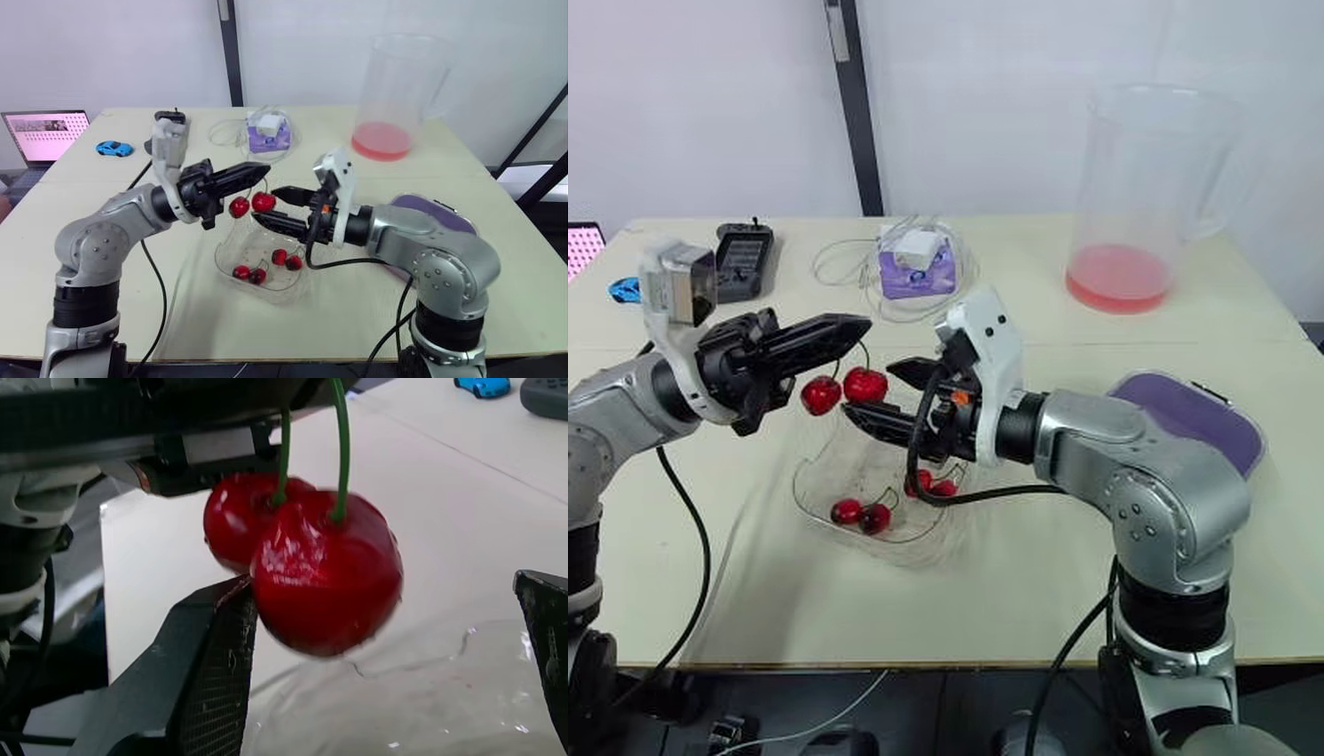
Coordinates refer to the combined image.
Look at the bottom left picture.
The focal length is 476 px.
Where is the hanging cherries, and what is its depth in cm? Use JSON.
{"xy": [323, 562], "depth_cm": 8.4}
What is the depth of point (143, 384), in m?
0.089
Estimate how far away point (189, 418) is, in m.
0.096
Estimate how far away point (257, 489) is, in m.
0.100
